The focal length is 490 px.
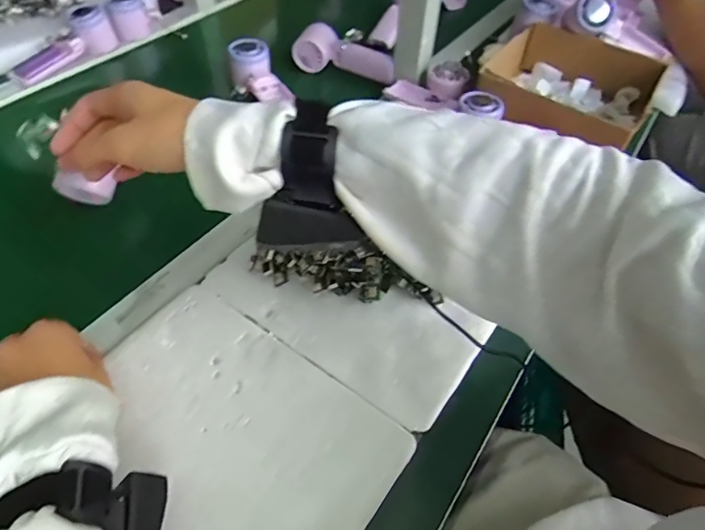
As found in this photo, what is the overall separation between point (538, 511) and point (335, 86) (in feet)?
2.079

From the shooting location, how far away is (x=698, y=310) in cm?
23.9

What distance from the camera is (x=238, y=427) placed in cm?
37.5

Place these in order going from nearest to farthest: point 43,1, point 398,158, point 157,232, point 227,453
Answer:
1. point 398,158
2. point 227,453
3. point 157,232
4. point 43,1

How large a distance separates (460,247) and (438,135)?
70 millimetres

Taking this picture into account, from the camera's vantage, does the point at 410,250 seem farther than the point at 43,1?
No

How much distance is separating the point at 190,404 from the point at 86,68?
0.620 metres

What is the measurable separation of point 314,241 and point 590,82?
0.551 meters

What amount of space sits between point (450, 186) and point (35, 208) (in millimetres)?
711

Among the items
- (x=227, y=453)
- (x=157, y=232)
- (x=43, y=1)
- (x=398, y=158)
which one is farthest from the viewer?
(x=43, y=1)

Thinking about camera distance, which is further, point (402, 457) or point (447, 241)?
point (402, 457)

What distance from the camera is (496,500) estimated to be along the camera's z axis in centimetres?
48.3

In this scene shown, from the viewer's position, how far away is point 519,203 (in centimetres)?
28.7

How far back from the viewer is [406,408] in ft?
1.288

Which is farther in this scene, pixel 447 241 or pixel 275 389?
pixel 275 389

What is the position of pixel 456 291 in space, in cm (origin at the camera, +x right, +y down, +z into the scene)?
(6.9, 1.7, 32.4)

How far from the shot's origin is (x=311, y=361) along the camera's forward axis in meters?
0.417

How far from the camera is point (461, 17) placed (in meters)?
0.891

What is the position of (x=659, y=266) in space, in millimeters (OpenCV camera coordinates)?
(157, 1, 248)

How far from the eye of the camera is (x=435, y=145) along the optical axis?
0.968 ft

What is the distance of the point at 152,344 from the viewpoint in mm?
426

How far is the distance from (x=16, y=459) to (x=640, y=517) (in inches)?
18.99

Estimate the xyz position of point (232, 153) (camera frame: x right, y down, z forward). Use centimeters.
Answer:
(-7.6, -7.1, 30.9)
